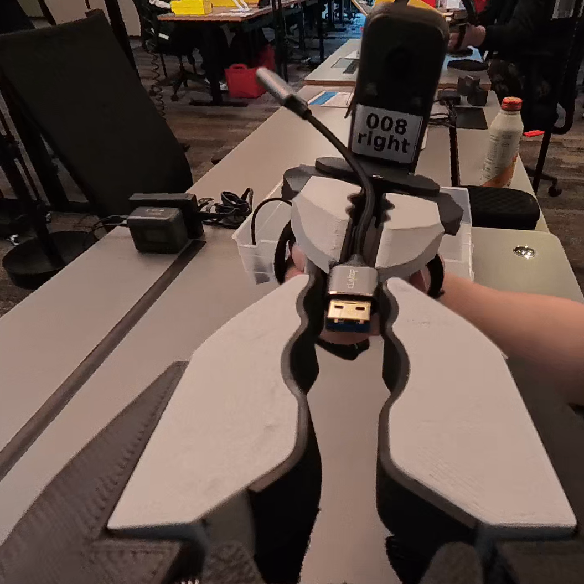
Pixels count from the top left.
**Question:** Quick one: pixel 95,217 nearer the lens than pixel 81,377? True or false?
**Answer:** false

**Question:** Is pixel 403,309 out past 9 inches from the camera? True or false?
**Answer:** false

**Question:** what depth is pixel 262,487 at
Use inches. Write numbers in words.
**Answer:** three inches

**Question:** Which one is deeper in the image, pixel 468,293 or pixel 36,508?
**Answer:** pixel 468,293

**Question:** How far from the camera would you say pixel 117,53 is in inches? Write numbers in words.
**Answer:** forty-six inches

**Question:** Can you estimate how far pixel 262,487 is from pixel 117,53 in inches? Write numbers in words.
**Answer:** fifty-two inches

**Question:** Based on this photo, what's the distance between pixel 403,309 and pixel 95,217 in inches? Write numbers in words.
**Answer:** one hundred nine inches

